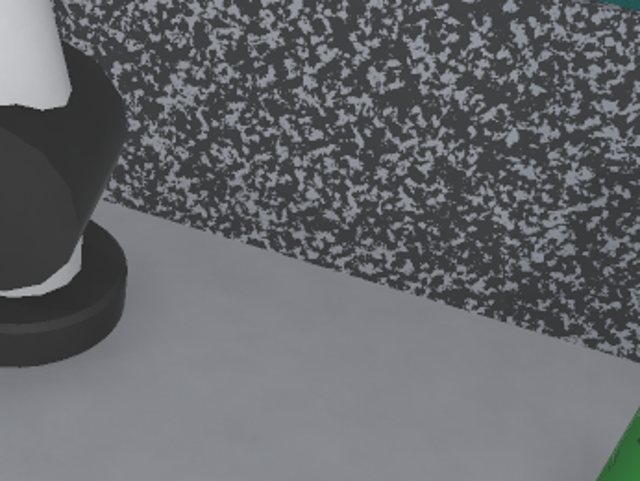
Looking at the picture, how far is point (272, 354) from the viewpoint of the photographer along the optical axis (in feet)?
1.960

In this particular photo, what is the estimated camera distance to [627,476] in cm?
48.9

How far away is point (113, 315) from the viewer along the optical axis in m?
0.572

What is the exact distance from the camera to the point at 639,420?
1.599ft

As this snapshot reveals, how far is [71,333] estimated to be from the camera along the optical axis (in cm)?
53.9
